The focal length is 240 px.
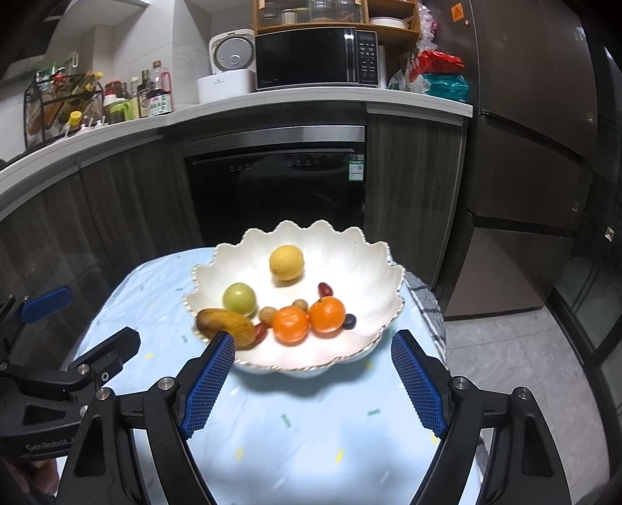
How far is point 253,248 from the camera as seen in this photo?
40.2 centimetres

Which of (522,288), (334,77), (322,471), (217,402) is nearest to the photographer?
(322,471)

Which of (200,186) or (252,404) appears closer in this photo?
(252,404)

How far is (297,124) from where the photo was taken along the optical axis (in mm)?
643

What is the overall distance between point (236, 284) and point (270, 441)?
7.94 inches

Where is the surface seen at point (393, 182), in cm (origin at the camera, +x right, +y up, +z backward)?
(26.0, 22.4, -71.8)

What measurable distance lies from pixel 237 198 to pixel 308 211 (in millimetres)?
242

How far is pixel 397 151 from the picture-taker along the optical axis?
2.175 ft

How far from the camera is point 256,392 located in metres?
0.233

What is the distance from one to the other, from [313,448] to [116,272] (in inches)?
23.25

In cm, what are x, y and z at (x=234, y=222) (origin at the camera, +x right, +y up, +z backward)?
(-26.8, 10.7, -82.9)

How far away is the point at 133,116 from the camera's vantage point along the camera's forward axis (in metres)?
0.646

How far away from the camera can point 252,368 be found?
0.647ft

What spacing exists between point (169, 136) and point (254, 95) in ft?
1.071

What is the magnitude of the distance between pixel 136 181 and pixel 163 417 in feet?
2.294

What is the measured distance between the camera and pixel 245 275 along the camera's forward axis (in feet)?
1.262

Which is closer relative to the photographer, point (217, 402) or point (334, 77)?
point (217, 402)

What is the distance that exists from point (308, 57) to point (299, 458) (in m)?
1.009

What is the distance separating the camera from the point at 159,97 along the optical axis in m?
0.603

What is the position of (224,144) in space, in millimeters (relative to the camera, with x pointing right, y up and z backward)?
(-269, 341, -678)

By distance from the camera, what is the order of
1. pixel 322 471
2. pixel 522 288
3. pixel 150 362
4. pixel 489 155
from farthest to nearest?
pixel 522 288, pixel 489 155, pixel 150 362, pixel 322 471

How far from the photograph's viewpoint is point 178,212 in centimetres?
76.8

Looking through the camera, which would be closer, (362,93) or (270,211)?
(362,93)
